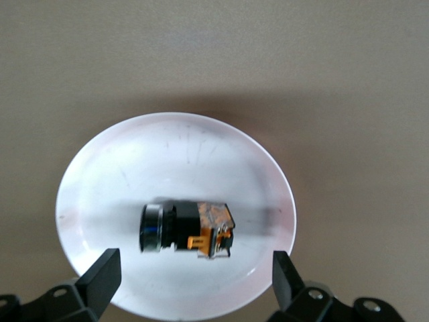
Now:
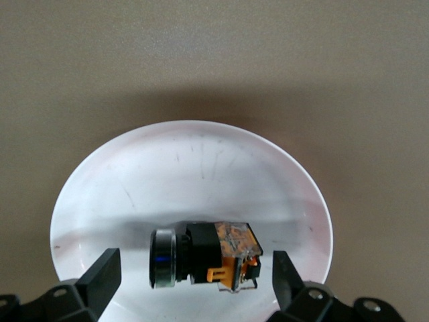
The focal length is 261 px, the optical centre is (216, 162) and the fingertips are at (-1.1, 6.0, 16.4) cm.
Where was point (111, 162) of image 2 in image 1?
[110, 146]
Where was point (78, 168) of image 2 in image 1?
[82, 149]
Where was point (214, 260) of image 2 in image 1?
[194, 230]
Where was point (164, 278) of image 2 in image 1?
[151, 242]
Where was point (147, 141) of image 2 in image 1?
[141, 129]
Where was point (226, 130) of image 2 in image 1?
[210, 123]
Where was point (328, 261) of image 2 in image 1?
[292, 238]
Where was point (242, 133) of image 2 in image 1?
[224, 126]
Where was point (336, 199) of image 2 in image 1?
[303, 188]
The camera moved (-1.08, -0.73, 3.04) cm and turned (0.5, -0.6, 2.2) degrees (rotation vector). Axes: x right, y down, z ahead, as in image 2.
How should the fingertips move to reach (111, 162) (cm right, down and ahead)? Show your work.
In image 1: (110, 146)
Lens distortion: small
With the camera's turn undone = (110, 146) rotated by (-0.5, 0.6, -2.2) degrees = (113, 152)
Disparity in y = 152 - 162 = -10 px
Pixels from centre = 152 - 162 = -10 px
Depth = (focal length × move down - pixels from centre × move ahead) / disparity = (261 × (-0.73) - (-10) × 3.04) / (-10) = (-190.53 - (-30.4)) / (-10) = -160.13 / (-10) = 16.0 cm
Right of the camera = (x - centre x) × depth / focal length = (111 - 216) × 16.0 / 261 = -6.4 cm
Down from the camera = (y - centre y) × depth / focal length = (162 - 162) × 16.0 / 261 = 0.0 cm
From the fingertips = (right, down, depth) - fingertips = (-6.4, 0.0, 16.0) - (-1.1, 6.0, 16.4) = (-5.3, -6.0, -0.4) cm
Between the fingers? no
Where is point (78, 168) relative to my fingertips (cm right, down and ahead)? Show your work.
In image 1: (82, 149)
Lens distortion: small
With the camera's turn undone = (82, 149) rotated by (-0.5, 0.6, -2.2) degrees = (85, 156)
Disparity in y = 156 - 168 = -12 px
Pixels from centre = 156 - 162 = -6 px
Depth = (focal length × move down - pixels from centre × move ahead) / disparity = (261 × (-0.73) - (-6) × 3.04) / (-12) = (-190.53 - (-18.24)) / (-12) = -172.29 / (-12) = 14.4 cm
Right of the camera = (x - centre x) × depth / focal length = (78 - 216) × 14.4 / 261 = -7.6 cm
Down from the camera = (y - centre y) × depth / focal length = (168 - 162) × 14.4 / 261 = 0.3 cm
From the fingertips = (right, down, depth) - fingertips = (-7.6, 0.3, 14.4) - (-1.1, 6.0, 16.4) = (-6.5, -5.7, -2.0) cm
Between the fingers? no
